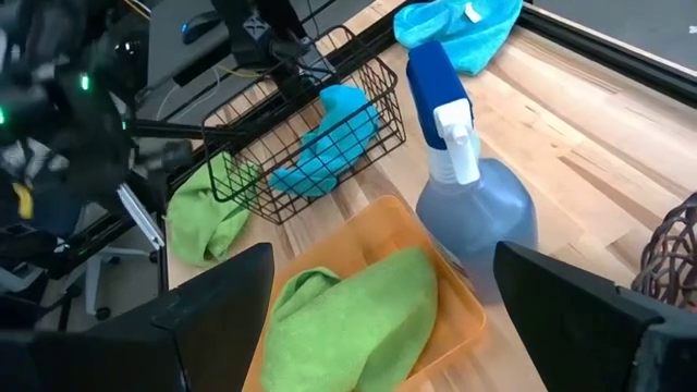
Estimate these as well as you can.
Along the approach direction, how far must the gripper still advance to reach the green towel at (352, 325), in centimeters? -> 17.4cm.
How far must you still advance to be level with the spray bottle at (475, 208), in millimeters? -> 170mm.
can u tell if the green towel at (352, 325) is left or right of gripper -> Left.
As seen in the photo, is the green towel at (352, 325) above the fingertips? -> No.
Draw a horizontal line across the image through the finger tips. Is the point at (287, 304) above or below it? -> Below.
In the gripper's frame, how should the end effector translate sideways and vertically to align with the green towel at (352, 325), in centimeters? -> Left: 1.4cm, down: 17.3cm.
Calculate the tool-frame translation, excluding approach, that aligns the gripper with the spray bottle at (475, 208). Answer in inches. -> Right: 3.4in, down: 2.1in.
